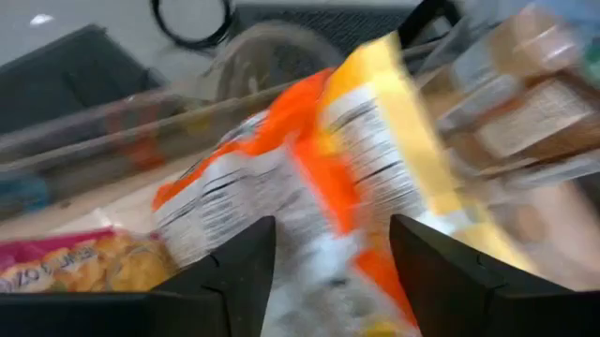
Q: distance camera the orange-and-yellow snack packet at (328, 178)
Measure in m. Leave out the unit.
A: 0.106
Q: Sideways move to line up with the orange-and-yellow snack packet at (328, 178), please. Measure in m.
A: 0.001 left
